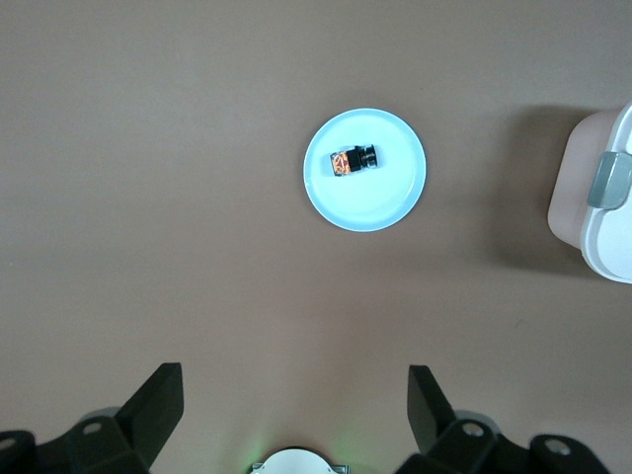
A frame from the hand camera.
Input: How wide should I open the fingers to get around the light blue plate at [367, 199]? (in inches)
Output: 7.3
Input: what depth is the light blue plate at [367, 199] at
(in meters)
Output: 0.608
